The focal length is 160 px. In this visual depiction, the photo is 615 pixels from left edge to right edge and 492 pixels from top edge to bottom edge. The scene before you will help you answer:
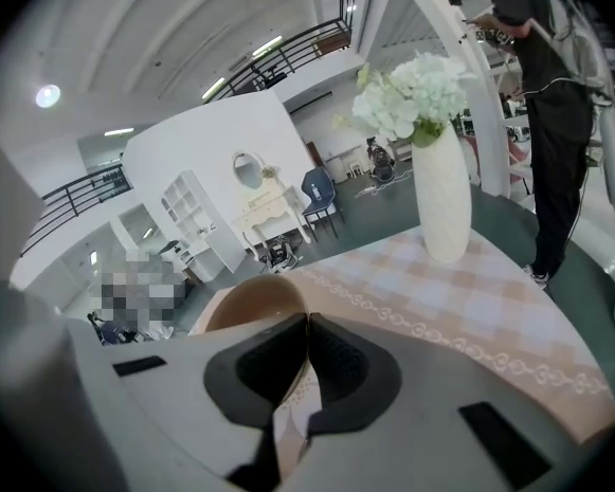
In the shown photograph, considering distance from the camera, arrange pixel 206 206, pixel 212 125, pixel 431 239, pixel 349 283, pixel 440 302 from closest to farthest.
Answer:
pixel 440 302 → pixel 431 239 → pixel 349 283 → pixel 212 125 → pixel 206 206

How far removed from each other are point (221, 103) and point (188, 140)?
85.1 centimetres

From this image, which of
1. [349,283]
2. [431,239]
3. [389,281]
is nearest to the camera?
[431,239]

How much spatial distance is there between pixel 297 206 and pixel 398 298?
210.0cm

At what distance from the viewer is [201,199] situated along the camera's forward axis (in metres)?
2.407

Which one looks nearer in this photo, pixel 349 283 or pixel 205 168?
pixel 349 283

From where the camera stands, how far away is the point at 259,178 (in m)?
2.202

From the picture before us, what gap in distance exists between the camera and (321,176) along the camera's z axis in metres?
1.883

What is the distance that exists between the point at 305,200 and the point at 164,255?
3.123 meters

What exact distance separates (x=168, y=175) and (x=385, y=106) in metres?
3.724

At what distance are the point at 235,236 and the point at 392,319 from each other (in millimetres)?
3083

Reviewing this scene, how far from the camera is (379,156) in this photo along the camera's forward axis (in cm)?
264.0

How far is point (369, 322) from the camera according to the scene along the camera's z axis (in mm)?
202

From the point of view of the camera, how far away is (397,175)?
269.9 cm

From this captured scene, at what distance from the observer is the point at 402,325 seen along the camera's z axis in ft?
0.570

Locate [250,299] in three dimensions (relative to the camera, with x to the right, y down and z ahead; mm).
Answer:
(-54, 51, 144)

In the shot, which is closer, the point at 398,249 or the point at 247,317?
the point at 247,317

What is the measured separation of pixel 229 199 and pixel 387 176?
2.849 m

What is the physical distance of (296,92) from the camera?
8.004 feet

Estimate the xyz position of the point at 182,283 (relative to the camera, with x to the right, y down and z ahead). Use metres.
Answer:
(-2.601, 0.806, 2.840)

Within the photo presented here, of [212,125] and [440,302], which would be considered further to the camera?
[212,125]

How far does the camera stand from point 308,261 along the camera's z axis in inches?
71.38

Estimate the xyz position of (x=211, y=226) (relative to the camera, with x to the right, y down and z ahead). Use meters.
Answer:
(-1.837, -0.345, 2.777)
